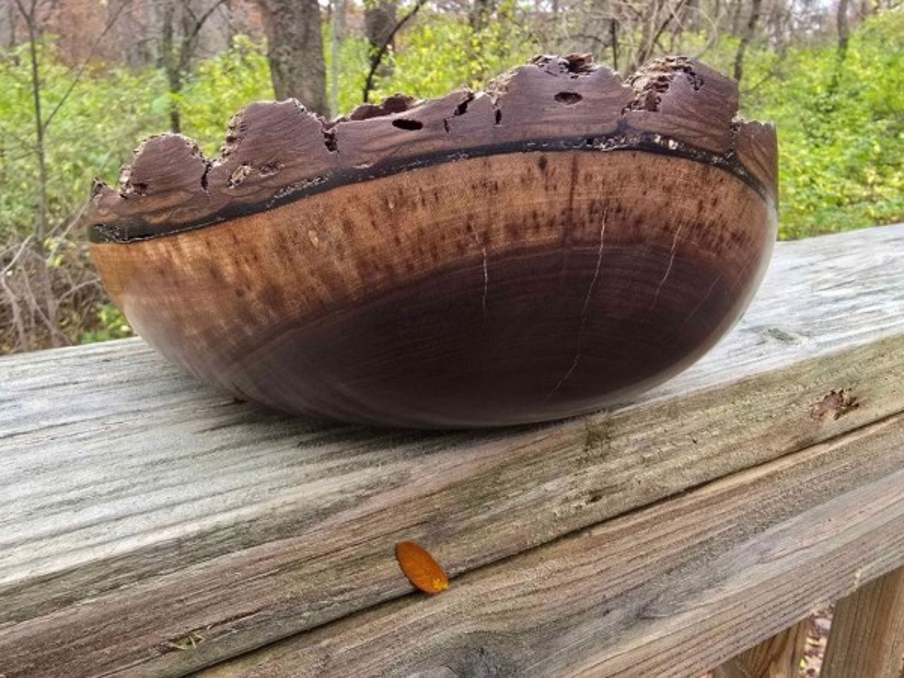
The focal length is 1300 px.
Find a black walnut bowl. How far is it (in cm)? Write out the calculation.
Location: (451, 243)
Endpoints: (107, 279), (770, 213)
Size in the image = √((770 - 107)² + (279 - 213)²) = 666 px
Actual size ≈ 24.5 cm
Distance = focal length · actual size / size in the image = 1300 · 24.5 / 666 = 47.8 cm
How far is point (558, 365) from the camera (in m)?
0.514
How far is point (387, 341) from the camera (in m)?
0.487
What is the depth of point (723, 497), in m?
0.666
